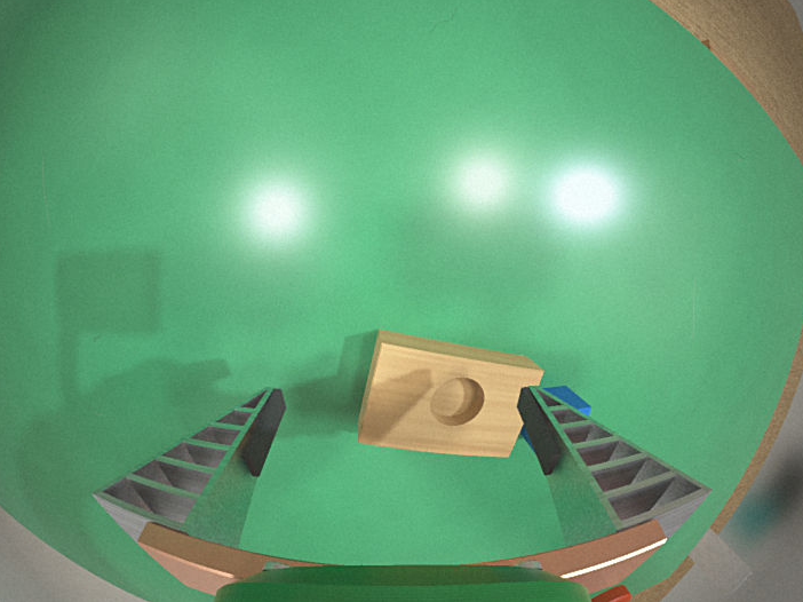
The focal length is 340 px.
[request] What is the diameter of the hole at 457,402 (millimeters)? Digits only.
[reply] 23
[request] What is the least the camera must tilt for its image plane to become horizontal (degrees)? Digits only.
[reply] 14
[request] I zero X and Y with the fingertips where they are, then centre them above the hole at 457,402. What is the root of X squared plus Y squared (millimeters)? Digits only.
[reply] 32
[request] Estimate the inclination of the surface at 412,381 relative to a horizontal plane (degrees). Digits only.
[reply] 0
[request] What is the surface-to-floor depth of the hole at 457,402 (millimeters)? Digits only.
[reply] 8
